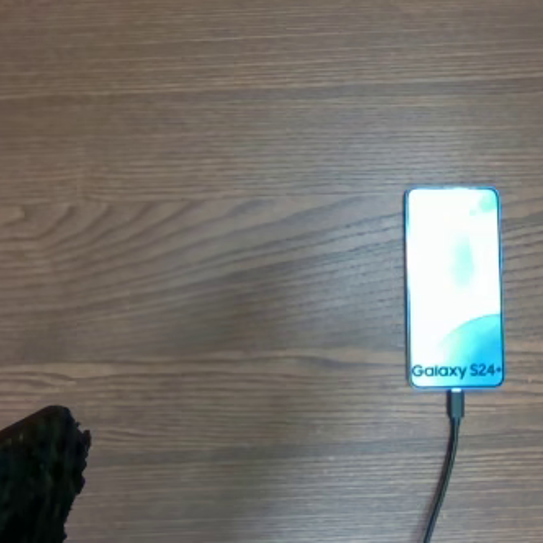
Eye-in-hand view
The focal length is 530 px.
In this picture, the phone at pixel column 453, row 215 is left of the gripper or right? right
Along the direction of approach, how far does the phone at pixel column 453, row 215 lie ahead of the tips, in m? 0.318
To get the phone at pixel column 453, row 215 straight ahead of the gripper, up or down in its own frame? down
